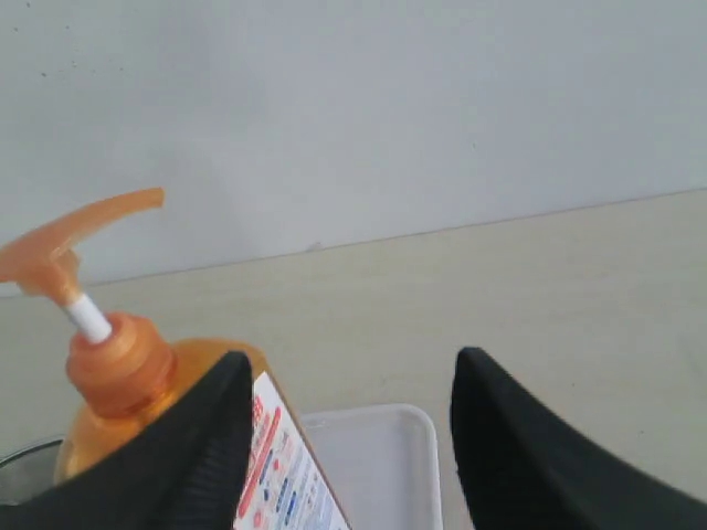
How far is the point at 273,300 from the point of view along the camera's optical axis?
24.93 inches

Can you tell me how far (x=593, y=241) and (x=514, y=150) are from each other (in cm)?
12.3

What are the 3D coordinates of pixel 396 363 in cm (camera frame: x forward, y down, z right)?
(49.6, 11.0, 4.0)

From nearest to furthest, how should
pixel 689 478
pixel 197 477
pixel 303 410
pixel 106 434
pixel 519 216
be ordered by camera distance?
1. pixel 197 477
2. pixel 106 434
3. pixel 689 478
4. pixel 303 410
5. pixel 519 216

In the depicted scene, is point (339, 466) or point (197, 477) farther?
point (339, 466)

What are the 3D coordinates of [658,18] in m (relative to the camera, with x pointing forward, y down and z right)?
(0.478, -0.195, 0.266)

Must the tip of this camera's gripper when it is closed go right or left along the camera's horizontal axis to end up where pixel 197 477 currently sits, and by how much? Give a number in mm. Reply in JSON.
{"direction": "left", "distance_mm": 22}

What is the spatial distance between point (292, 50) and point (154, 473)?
518 millimetres

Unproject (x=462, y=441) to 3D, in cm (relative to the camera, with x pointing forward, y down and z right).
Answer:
(11.0, 4.0, 2.2)

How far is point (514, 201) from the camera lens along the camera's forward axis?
608 millimetres

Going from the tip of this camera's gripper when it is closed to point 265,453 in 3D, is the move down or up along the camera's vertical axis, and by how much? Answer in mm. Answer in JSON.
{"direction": "down", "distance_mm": 63}

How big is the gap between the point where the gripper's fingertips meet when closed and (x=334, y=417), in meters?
0.357

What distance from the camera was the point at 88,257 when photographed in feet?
2.457

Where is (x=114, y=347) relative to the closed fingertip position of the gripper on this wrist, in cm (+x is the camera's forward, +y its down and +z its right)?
(8.4, 0.7, -8.8)

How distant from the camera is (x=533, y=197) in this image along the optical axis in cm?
60.1

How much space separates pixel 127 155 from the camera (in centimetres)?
64.3

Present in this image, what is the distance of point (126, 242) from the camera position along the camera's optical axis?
0.724m

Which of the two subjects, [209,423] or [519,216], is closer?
[209,423]

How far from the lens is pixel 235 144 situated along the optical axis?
613 millimetres

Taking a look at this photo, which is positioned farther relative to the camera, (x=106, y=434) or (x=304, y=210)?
(x=304, y=210)

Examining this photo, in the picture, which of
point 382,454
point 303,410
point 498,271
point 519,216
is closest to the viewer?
point 382,454

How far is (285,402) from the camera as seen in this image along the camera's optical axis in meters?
0.275

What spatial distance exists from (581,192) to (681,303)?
169mm

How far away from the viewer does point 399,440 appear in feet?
1.395

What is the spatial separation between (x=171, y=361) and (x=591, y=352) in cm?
35.0

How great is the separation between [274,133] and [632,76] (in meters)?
0.358

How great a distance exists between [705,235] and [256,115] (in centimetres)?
46.1
